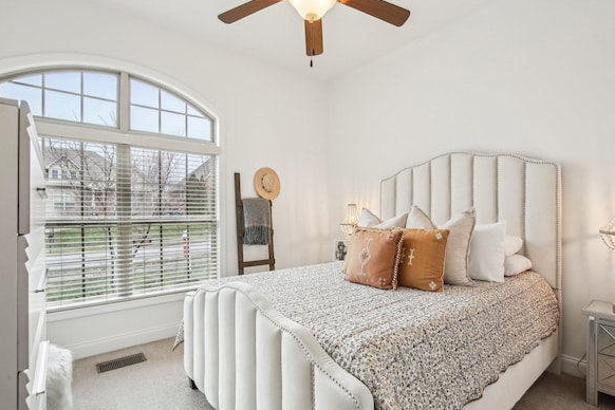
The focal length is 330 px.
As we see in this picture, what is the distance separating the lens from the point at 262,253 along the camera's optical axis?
3844 mm

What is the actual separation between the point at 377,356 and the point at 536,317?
1.55 meters

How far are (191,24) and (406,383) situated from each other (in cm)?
337

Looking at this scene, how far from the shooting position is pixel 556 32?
249 centimetres

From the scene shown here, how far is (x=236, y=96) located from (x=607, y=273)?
3.62 m

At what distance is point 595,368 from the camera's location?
1978 millimetres

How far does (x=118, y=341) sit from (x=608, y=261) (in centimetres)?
387

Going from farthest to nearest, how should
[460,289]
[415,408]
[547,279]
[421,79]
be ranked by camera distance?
[421,79], [547,279], [460,289], [415,408]

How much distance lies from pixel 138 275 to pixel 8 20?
2.21m

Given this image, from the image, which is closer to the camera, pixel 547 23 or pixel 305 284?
pixel 305 284

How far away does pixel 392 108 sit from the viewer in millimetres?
3688

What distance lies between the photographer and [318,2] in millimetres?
1718

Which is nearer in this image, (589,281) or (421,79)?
(589,281)

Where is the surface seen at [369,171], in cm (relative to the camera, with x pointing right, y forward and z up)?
(74, 394, 40)

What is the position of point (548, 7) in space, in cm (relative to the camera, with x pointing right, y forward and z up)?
(186, 253, 152)

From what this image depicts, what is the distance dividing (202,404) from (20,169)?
1.76 meters

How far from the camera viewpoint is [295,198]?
418 cm

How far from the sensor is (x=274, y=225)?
3.97m

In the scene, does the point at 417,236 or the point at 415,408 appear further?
the point at 417,236

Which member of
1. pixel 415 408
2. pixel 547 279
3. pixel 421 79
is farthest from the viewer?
pixel 421 79

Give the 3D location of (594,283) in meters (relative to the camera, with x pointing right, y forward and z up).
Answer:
(2.04, 2.33, -0.56)

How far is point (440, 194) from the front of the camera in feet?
9.97

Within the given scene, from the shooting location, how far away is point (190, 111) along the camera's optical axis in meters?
3.45
